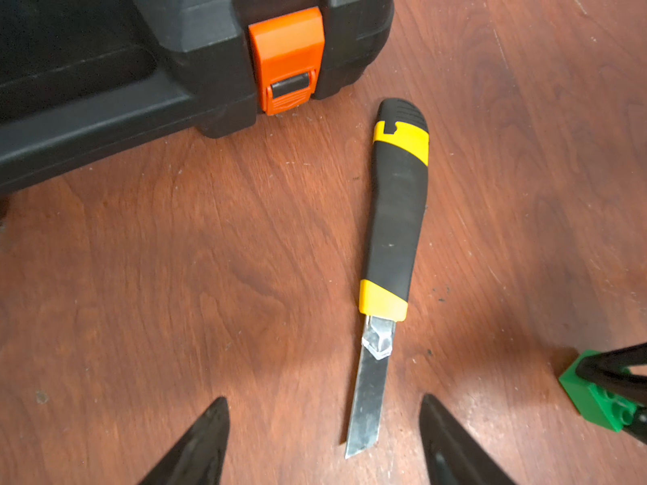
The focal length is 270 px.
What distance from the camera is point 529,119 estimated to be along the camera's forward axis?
22.5 cm

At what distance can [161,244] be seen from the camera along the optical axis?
6.55 inches

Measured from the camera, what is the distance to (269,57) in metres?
0.134

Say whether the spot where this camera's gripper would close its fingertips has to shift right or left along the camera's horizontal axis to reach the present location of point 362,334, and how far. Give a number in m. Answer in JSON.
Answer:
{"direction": "right", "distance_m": 0.022}

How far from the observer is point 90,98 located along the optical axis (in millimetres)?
126

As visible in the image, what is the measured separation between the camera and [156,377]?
153 mm

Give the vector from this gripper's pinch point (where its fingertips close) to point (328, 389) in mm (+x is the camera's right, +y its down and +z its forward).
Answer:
(2, 31, 70)

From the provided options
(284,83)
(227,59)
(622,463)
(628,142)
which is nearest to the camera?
(227,59)

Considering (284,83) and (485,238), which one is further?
(485,238)

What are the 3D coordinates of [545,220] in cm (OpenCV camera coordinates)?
(17.2, -1.6, 20.9)

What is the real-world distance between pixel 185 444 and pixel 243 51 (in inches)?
5.63

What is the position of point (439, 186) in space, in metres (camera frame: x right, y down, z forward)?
(0.086, -0.039, 0.201)

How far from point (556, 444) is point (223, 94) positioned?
0.289m

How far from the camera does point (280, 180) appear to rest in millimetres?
184

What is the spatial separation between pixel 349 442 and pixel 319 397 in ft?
0.094

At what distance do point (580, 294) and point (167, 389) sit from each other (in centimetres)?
28.8

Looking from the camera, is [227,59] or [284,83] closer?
[227,59]

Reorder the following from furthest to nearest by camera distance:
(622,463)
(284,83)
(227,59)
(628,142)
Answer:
(628,142)
(622,463)
(284,83)
(227,59)

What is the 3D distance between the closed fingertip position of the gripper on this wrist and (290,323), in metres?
0.077

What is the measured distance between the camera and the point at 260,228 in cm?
17.6

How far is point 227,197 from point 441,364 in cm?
17.3

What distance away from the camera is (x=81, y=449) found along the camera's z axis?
142mm

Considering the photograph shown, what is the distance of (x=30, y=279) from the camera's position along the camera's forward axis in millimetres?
153

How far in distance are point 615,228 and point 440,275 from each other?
0.160 meters

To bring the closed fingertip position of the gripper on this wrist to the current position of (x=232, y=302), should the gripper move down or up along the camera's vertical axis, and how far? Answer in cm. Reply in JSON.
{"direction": "up", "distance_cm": 1.9}

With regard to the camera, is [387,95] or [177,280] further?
[387,95]

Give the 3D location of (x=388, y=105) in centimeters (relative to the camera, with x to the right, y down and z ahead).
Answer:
(4.6, -9.0, 19.3)
